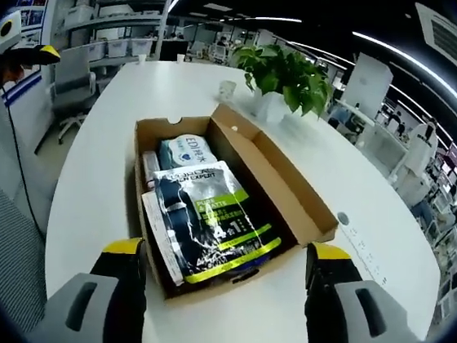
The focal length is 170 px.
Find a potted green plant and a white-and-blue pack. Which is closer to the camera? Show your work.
Potted green plant: pixel (286, 75), depth: about 47.5 cm
White-and-blue pack: pixel (187, 149), depth: about 29.2 cm
Comparison: 29.2 < 47.5
Closer to the camera: white-and-blue pack
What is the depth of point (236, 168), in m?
0.275
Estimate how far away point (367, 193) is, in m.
0.445
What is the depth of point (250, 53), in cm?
52.2
